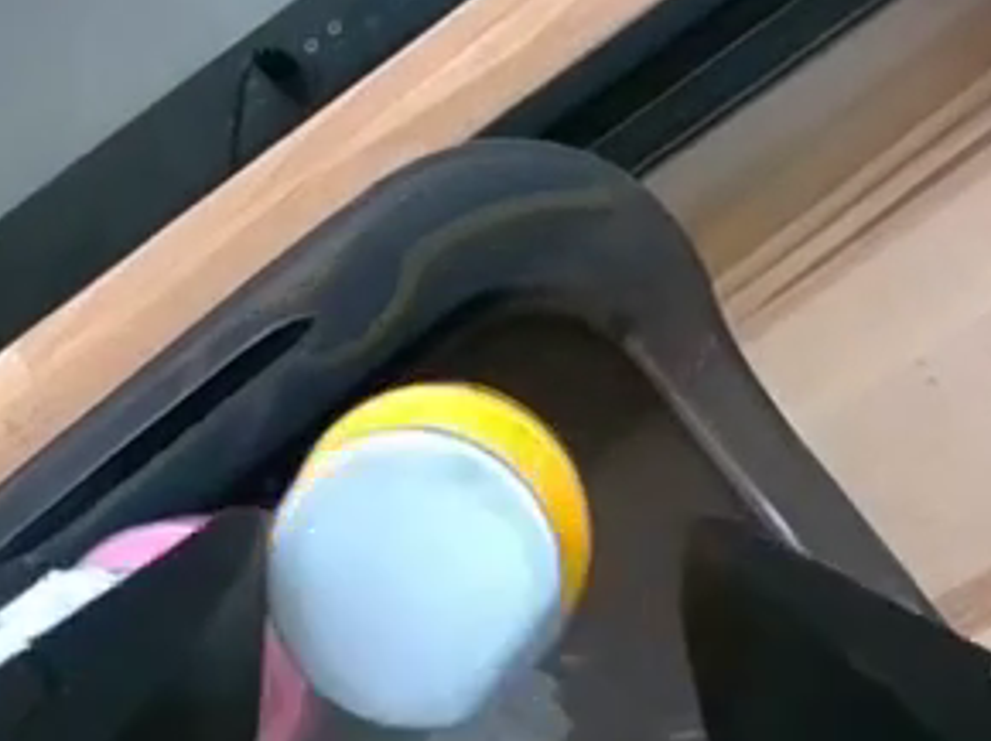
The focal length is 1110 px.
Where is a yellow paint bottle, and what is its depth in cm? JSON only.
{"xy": [425, 551], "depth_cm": 9.4}
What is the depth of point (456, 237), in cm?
11.3
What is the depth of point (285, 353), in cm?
11.5
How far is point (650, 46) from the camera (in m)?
0.175
